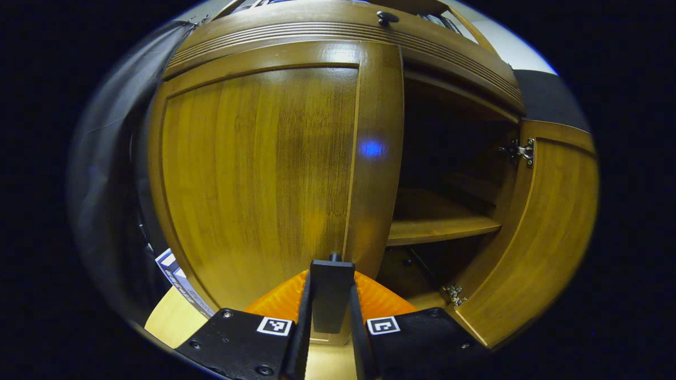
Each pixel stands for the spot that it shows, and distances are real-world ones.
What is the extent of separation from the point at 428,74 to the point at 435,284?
0.509 meters

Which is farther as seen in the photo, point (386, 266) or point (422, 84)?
point (386, 266)

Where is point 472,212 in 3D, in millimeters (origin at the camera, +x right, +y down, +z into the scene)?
(267, 49, 280)

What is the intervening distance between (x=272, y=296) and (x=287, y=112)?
0.143 metres

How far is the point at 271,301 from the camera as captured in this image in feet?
0.263

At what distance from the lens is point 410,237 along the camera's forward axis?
0.201 m

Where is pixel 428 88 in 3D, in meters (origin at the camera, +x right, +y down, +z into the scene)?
(0.110, -0.137, 0.162)

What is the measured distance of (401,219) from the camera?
249 millimetres

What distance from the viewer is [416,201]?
1.101 ft

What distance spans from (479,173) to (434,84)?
237mm

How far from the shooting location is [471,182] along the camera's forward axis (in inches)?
11.81

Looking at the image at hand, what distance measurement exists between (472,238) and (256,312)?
1.357 feet

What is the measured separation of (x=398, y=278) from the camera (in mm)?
416

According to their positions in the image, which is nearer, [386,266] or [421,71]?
[421,71]

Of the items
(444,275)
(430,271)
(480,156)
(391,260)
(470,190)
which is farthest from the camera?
(391,260)

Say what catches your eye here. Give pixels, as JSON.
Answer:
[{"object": "shoe cabinet", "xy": [263, 171]}]

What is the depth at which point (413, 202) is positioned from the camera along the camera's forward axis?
12.75 inches

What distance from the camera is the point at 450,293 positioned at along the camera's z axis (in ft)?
0.984
